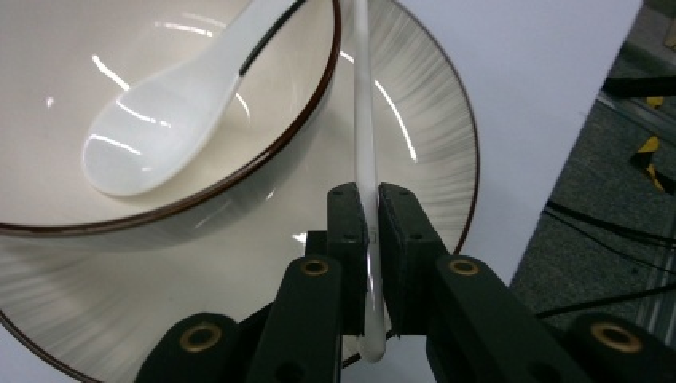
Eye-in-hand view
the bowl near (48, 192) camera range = 11.5 cm
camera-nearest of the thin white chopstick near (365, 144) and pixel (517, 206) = the thin white chopstick near (365, 144)
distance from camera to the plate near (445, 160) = 13.7 cm
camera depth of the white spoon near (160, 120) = 11.7 cm
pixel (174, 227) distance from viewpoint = 7.6 cm
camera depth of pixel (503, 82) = 18.0 cm
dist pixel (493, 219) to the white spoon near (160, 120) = 13.8 cm
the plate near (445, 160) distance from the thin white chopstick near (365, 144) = 4.2 cm
